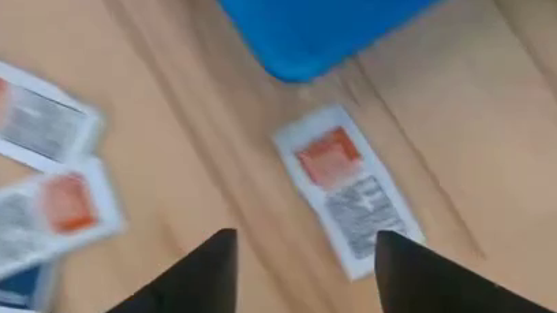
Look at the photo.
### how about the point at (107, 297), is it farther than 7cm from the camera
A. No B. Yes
B

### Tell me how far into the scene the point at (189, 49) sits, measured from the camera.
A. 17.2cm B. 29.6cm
A

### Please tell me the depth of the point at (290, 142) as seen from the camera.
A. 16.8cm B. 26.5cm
A

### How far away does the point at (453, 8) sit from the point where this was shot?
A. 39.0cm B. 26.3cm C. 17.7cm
C

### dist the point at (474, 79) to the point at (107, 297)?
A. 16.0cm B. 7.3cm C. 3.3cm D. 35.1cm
A

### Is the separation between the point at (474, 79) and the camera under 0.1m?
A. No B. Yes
A

